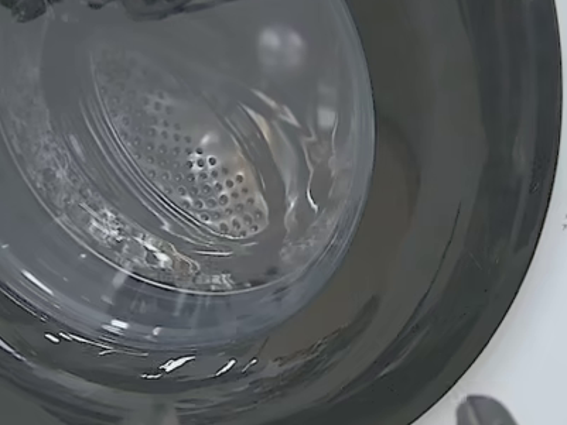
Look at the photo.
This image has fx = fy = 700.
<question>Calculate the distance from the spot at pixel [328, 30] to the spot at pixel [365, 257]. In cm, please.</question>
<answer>About 12.3 cm, straight-line.</answer>
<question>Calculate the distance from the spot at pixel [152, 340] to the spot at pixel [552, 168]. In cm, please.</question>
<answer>About 28.4 cm, straight-line.</answer>
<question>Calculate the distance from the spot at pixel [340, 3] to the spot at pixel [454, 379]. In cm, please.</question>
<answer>About 22.1 cm, straight-line.</answer>
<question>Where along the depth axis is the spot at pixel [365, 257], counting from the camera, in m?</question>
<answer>The depth is 0.391 m.</answer>
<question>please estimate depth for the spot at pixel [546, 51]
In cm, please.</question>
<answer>Estimated at 31.8 cm.</answer>
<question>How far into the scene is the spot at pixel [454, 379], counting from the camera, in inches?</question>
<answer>Around 16.0 in.</answer>
